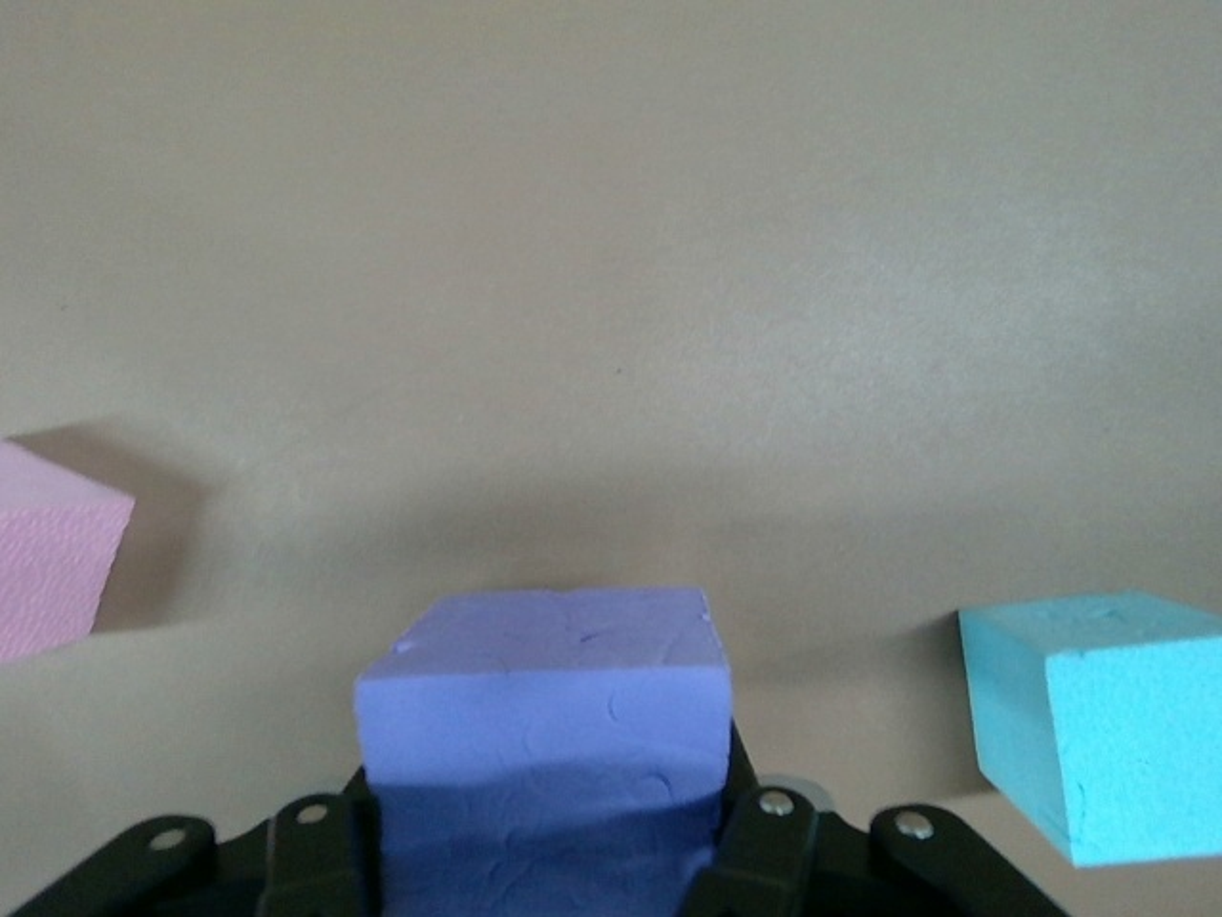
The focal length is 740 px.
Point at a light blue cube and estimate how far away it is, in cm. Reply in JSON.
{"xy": [1098, 717], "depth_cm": 19.9}
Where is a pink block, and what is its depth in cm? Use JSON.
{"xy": [50, 554], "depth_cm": 25.7}
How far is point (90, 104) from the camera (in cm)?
28.7
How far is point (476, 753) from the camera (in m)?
0.11
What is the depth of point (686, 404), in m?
0.27
